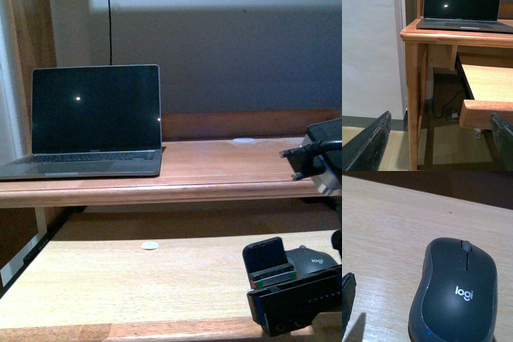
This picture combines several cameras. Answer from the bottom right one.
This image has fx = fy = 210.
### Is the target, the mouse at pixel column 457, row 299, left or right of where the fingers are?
right

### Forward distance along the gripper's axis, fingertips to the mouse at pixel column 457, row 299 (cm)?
1.1 cm

